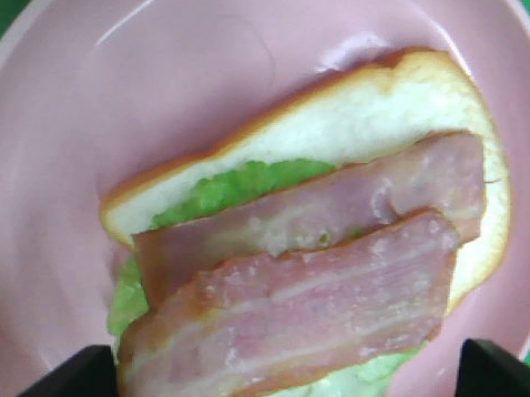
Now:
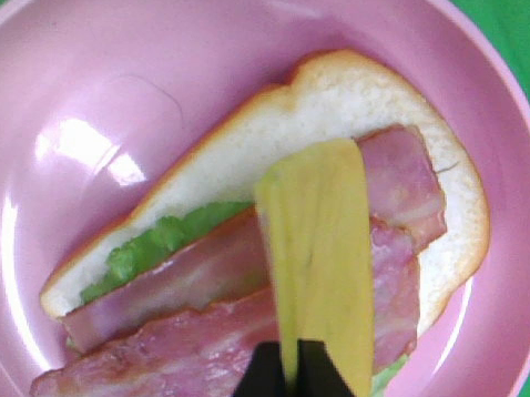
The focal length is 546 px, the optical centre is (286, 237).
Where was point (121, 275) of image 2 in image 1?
[203, 206]
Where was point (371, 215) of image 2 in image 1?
[432, 205]
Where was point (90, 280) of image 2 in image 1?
[166, 204]
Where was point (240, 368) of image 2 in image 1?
[298, 318]
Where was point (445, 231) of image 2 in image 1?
[477, 236]
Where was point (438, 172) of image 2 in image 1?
[485, 182]
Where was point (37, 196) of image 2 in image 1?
[113, 110]
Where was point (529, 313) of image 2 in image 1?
[523, 324]
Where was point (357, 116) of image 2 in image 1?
[437, 114]
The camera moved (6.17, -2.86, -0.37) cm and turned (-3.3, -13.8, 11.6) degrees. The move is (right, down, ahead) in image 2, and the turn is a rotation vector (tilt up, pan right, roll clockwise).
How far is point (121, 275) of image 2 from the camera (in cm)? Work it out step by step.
Match in image 1: (203, 206)
Lens distortion: small
With the camera's turn undone = (203, 206) rotated by (3.3, 13.8, -11.6) degrees = (327, 179)
Disparity in x = 327 - 121 = 206 px
Pixels from centre = 327 - 286 = 41 px
Depth = (focal length × move right - pixels from centre × move ahead) / disparity = (546 × 6.17 - 41 × (-0.37)) / 206 = (3368.82 - (-15.17)) / 206 = 3383.99 / 206 = 16.4 cm
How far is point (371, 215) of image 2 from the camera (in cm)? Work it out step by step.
Match in image 1: (432, 205)
Lens distortion: small
With the camera's turn undone = (432, 205) rotated by (3.3, 13.8, -11.6) degrees = (572, 122)
Disparity in x = 572 - 371 = 201 px
Pixels from centre = 572 - 286 = 286 px
Depth = (focal length × move right - pixels from centre × move ahead) / disparity = (546 × 6.17 - 286 × (-0.37)) / 201 = (3368.82 - (-105.82)) / 201 = 3474.64 / 201 = 17.3 cm
